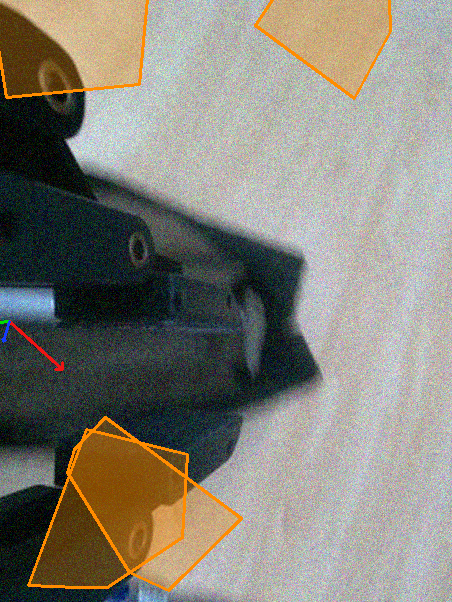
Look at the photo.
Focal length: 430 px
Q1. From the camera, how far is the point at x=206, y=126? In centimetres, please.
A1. Looks like 25.6 cm.

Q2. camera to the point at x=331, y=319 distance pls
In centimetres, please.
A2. Roughly 27.5 cm from the viewpoint.

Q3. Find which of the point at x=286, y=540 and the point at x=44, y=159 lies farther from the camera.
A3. Probably the point at x=286, y=540.

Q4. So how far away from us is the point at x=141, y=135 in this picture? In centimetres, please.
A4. 23.6 cm, roughly.

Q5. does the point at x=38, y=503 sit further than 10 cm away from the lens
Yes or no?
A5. no

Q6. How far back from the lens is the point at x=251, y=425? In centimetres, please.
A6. 23.6 cm or so.

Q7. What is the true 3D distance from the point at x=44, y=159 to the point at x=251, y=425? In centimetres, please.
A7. I'd say 19.8 cm.

